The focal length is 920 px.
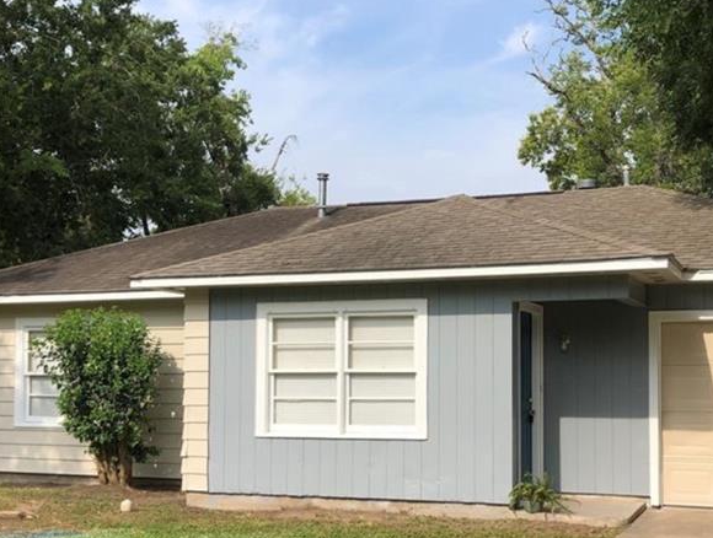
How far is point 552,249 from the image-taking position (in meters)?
8.97

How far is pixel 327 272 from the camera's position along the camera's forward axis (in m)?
9.68

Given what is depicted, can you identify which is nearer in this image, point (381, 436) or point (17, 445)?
point (381, 436)

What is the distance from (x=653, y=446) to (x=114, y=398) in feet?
21.2

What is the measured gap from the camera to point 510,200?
45.3 ft

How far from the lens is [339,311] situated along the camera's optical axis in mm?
9956

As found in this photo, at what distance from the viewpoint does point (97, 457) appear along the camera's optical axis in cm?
1229

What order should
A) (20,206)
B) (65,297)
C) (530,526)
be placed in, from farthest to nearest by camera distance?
(20,206)
(65,297)
(530,526)

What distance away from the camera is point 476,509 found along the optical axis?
910cm

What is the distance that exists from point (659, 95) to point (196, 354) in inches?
340

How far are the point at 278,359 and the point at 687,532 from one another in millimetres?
4671

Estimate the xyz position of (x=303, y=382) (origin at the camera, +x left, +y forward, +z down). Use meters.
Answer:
(0.58, 10.11, 1.25)

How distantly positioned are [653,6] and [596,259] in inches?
134

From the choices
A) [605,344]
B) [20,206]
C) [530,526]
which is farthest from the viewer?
[20,206]

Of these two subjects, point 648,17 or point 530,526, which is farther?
point 648,17

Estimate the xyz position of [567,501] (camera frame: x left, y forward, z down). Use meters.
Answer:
(-2.22, 9.45, 2.46)

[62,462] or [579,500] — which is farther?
[62,462]

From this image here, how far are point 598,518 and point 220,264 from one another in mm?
4931

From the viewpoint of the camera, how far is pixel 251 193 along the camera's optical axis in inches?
1280

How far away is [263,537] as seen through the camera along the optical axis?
8210mm

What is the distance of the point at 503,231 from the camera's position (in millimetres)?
9864

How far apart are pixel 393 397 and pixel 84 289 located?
17.1ft

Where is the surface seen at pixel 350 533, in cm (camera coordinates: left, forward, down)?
(5, 830, 242)
